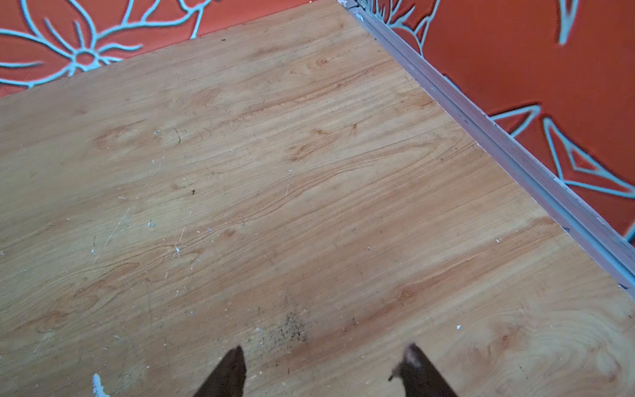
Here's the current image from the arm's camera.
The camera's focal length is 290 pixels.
What's the length of the vector from the metal rail at (x=545, y=181) to the spot at pixel (x=502, y=225), in centimeters? Return JSON.
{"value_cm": 13}
How far away does the metal rail at (x=545, y=181) sit from the point where this was shot, in centimeters? Return JSON.
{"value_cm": 32}
distance the spot at pixel (x=482, y=333) and the spot at pixel (x=40, y=312)
[centimeters] Return JSON.
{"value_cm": 35}
which one closer to camera, the spot at pixel (x=60, y=395) or the spot at pixel (x=90, y=255)? Return JSON.
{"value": "spot at pixel (x=60, y=395)"}
Which one is deeper in the image, the spot at pixel (x=40, y=312) or the spot at pixel (x=482, y=333)? Return JSON.
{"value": "spot at pixel (x=40, y=312)"}
The spot at pixel (x=402, y=229) is how far from the camera, in centimeters? Return JSON.
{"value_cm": 25}
How far is the spot at pixel (x=60, y=395) away from the spot at pixel (x=356, y=2), in centimeters? Return JSON.
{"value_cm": 61}
